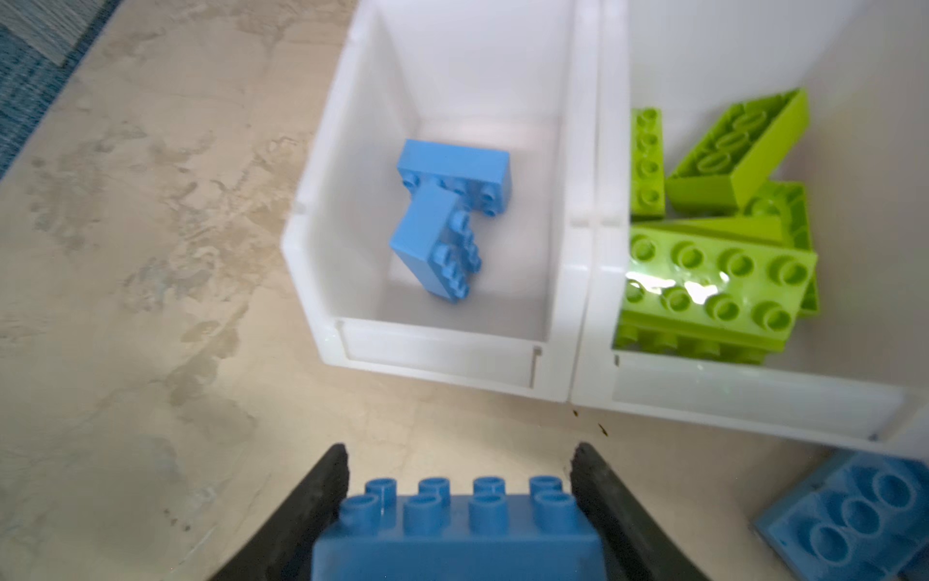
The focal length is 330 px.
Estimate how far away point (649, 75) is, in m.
0.172
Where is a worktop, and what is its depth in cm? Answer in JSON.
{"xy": [150, 252], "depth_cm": 25.4}
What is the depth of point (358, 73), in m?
0.161
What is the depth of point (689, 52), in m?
0.159
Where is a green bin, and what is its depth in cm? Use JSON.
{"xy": [754, 397], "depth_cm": 11.8}
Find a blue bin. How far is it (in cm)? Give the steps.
Location: (437, 352)
Edges: (301, 178), (594, 202)
Size in the image = sqrt((594 - 301)^2 + (202 - 178)^2) = 294 px
Actual size ≈ 12.0 cm
Depth = focal length * actual size / size in the image = 330 * 12.0 / 294 = 13.5 cm
